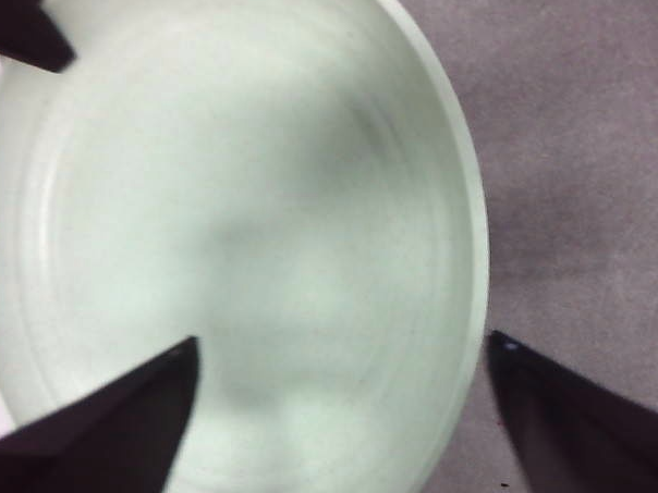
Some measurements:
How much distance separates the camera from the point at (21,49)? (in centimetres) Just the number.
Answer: 15.6
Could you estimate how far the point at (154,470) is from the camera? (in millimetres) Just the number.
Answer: 106
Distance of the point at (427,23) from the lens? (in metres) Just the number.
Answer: 0.312
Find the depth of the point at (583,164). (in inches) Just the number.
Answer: 10.6
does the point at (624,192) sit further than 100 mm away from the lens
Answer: yes
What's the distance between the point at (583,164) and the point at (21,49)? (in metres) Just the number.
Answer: 0.260
